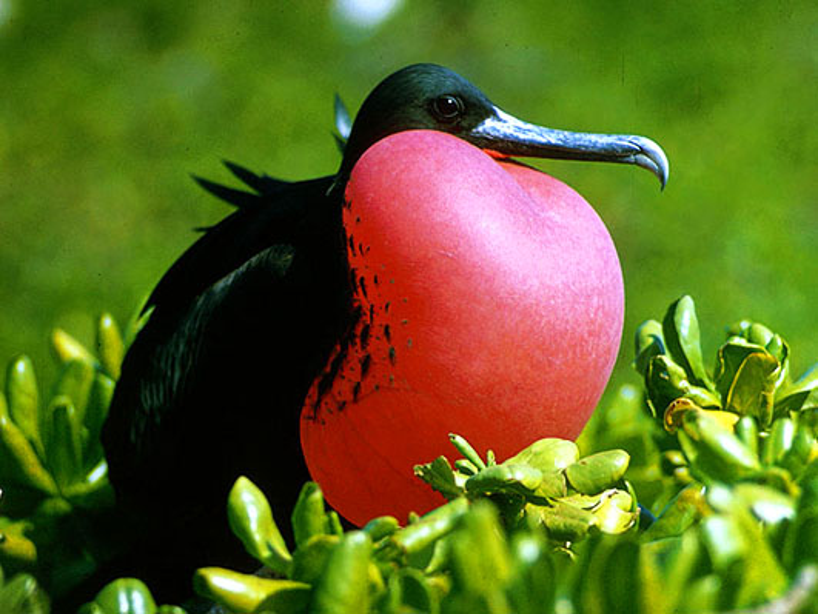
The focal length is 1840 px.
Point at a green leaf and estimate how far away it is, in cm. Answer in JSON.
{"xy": [481, 554], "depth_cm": 94.6}
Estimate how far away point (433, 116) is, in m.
1.30
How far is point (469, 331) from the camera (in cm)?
117.7
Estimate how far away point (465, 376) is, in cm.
118.4
